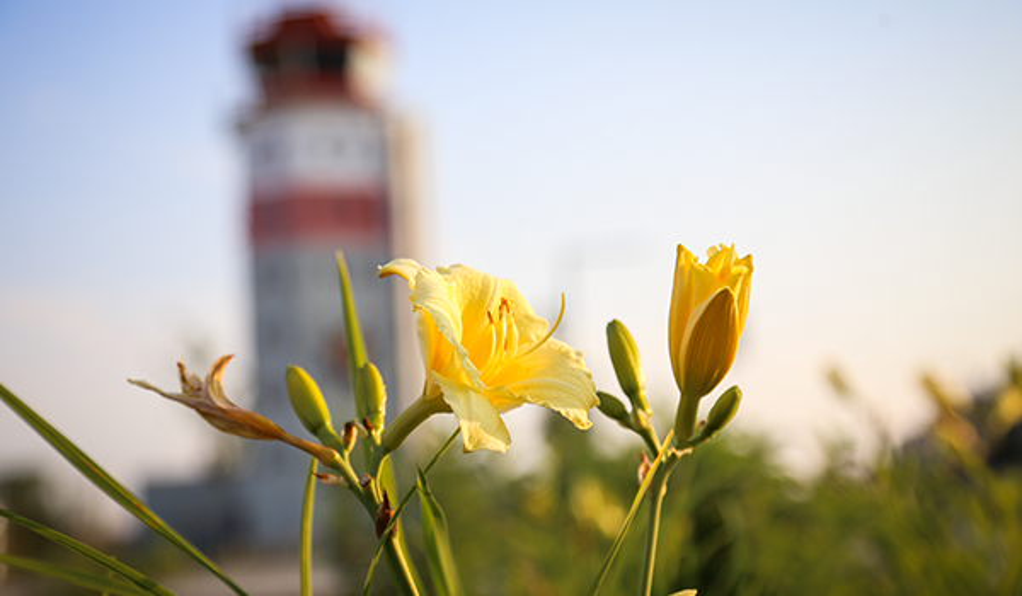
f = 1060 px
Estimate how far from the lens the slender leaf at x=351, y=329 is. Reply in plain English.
From where the picture was taken, the slender leaf at x=351, y=329 is about 33.6 cm away.
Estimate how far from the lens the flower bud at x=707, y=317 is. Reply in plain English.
From where the picture was taken, the flower bud at x=707, y=317 is about 29.7 cm away.
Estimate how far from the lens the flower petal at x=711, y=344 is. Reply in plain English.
From where the picture was taken, the flower petal at x=711, y=344 is about 30.1 cm away.
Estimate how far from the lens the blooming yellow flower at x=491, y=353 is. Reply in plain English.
From where the picture was taken, the blooming yellow flower at x=491, y=353 is about 32.0 cm away.
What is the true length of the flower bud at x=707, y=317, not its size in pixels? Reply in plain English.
Taking its longest dimension, the flower bud at x=707, y=317 measures about 4.7 cm.
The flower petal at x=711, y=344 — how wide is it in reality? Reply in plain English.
The width across the flower petal at x=711, y=344 works out to 1.5 cm.
